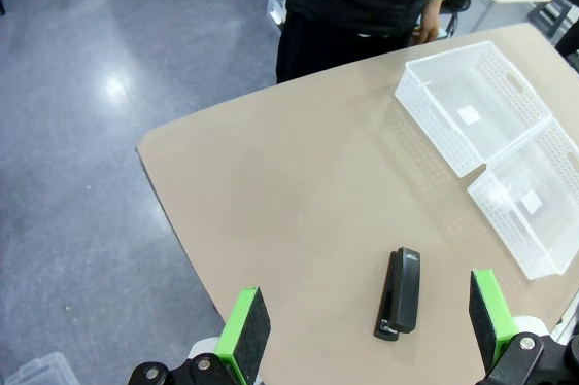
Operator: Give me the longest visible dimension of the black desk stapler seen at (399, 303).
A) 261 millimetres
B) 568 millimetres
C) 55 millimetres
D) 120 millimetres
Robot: D)
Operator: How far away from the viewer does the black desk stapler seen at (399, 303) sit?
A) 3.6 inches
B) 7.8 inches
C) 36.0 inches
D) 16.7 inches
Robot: D)
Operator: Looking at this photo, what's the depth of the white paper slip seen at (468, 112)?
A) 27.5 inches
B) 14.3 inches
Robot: A)
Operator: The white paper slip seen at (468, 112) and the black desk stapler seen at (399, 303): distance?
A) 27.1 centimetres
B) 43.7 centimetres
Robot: B)
